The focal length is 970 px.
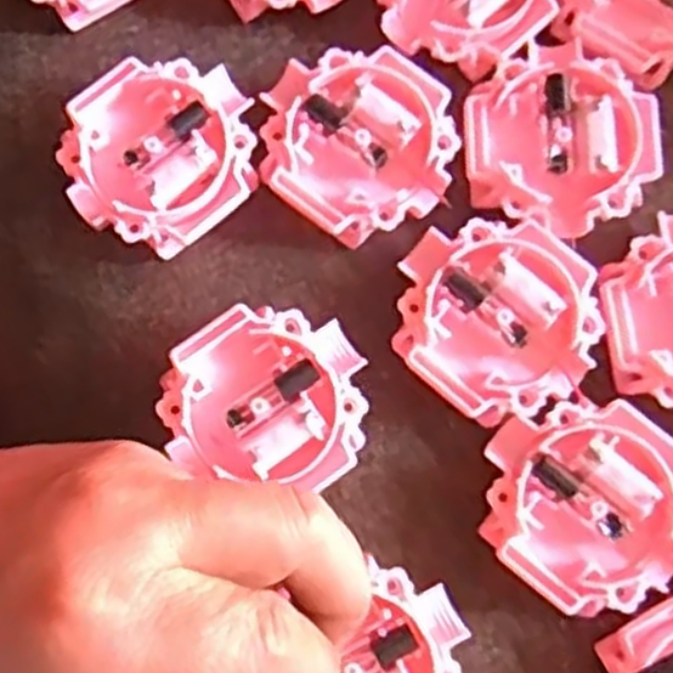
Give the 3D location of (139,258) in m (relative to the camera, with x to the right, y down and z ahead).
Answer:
(-0.056, -0.022, 0.273)

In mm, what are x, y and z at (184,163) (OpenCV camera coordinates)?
(-42, -48, 264)

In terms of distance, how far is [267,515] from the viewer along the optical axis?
212mm

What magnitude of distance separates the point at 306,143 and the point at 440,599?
12.8 centimetres

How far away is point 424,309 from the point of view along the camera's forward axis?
26.4cm

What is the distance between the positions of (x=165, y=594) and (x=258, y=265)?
0.355 ft

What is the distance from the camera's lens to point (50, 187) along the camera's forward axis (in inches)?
10.87

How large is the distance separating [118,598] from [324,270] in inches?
4.65

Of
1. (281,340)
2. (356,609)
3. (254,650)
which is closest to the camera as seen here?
(254,650)

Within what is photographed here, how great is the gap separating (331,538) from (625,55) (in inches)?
6.39

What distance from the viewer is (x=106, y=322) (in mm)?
269

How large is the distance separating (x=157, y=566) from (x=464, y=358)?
108 mm

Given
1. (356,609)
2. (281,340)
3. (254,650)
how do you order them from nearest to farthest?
(254,650) < (356,609) < (281,340)

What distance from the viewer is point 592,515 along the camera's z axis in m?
0.255

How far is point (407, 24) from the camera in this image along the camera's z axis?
11.04 inches

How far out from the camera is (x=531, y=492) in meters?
0.256

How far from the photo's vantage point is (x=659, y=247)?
10.59 inches

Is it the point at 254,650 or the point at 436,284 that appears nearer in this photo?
the point at 254,650

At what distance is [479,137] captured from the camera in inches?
10.81

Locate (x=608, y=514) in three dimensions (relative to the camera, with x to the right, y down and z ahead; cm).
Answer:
(6.9, 4.6, 25.5)

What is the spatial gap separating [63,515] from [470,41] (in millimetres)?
172

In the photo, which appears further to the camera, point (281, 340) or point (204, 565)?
point (281, 340)

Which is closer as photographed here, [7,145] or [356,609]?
[356,609]
